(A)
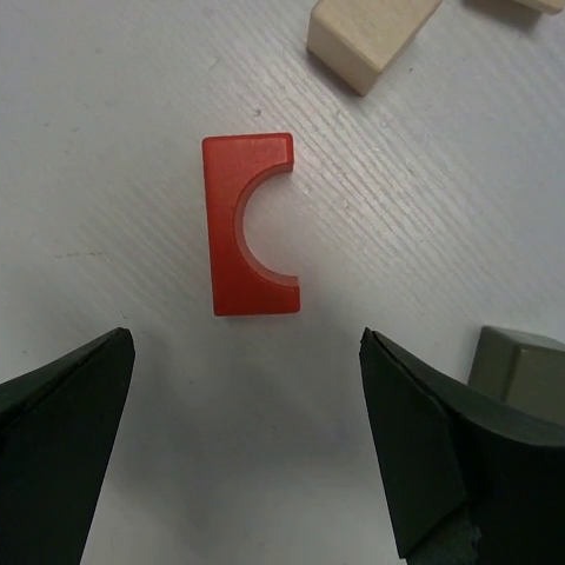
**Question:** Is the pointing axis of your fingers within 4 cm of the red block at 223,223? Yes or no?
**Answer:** Yes.

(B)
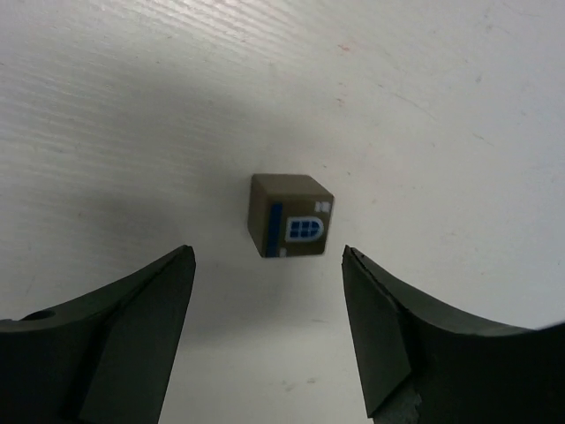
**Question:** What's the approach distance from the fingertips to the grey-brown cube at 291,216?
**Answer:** ~0.7 cm.

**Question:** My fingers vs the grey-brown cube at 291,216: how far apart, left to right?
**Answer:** 1.0 cm to the right.

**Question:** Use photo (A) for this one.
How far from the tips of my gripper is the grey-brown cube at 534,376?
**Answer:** ~9.8 cm.

